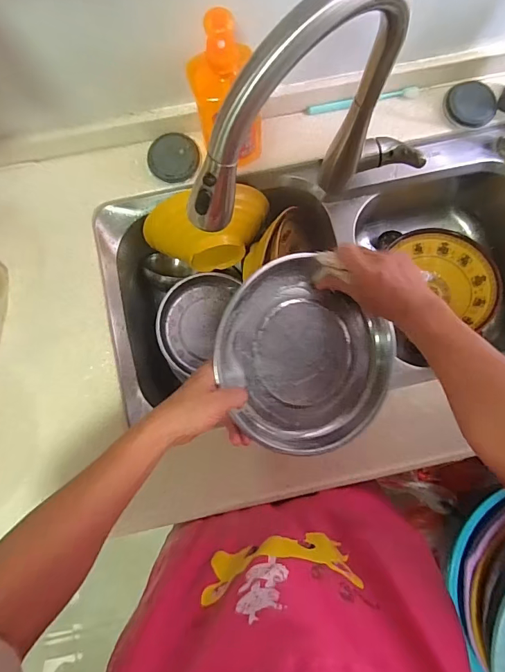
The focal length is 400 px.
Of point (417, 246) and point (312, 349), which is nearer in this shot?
point (312, 349)

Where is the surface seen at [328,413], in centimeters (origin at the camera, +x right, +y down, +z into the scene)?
(10.2, 10.3, 54.3)

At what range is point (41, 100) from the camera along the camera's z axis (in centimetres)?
57.1

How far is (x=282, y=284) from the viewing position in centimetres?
52.0

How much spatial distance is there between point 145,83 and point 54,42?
137mm

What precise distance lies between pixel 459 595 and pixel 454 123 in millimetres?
835

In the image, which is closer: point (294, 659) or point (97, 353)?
point (294, 659)

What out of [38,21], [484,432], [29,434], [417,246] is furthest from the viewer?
[417,246]

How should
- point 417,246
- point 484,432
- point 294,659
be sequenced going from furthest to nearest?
point 417,246 > point 484,432 > point 294,659

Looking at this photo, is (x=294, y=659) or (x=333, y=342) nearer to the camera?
(x=294, y=659)

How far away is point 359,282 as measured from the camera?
0.489 m

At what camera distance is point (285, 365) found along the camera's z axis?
536 mm

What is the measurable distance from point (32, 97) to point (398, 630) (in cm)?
72.9

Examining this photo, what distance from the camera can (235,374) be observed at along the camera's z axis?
0.503m

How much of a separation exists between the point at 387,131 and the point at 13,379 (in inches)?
28.59

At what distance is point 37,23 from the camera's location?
475 millimetres

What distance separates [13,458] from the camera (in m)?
0.637

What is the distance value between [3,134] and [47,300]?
25.8 cm

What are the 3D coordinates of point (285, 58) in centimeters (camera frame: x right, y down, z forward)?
(2.4, -20.1, 28.4)

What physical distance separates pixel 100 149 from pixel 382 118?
18.59 inches

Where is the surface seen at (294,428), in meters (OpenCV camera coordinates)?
(0.056, 0.119, 0.529)

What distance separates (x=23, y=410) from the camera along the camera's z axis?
2.085ft

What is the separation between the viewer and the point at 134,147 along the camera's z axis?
26.04 inches
